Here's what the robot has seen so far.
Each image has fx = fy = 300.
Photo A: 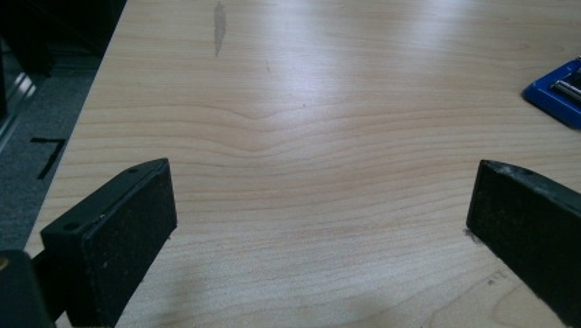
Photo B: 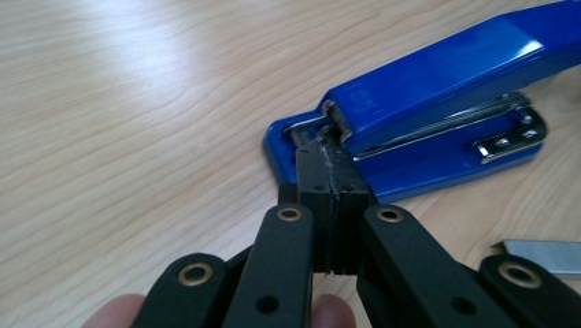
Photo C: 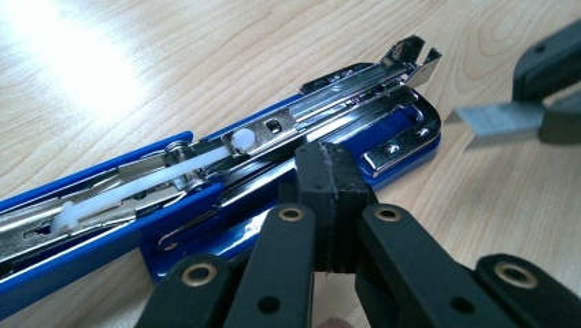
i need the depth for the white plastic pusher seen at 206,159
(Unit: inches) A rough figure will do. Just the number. 4
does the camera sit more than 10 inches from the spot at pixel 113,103 No.
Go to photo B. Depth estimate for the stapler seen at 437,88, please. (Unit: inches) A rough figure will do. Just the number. 4
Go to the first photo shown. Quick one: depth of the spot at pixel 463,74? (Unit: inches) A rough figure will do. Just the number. 9
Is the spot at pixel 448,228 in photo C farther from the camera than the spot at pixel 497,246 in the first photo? Yes.
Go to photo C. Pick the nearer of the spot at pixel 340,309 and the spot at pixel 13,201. spot at pixel 13,201
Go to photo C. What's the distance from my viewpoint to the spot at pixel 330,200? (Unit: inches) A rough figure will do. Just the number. 3
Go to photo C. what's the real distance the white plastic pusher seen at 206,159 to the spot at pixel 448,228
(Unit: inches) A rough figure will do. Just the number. 4
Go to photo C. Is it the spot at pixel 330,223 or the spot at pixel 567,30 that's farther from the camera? spot at pixel 567,30
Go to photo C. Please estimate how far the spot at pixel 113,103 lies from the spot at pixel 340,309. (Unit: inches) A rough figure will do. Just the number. 5
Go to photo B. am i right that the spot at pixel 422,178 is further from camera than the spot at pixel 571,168 No.
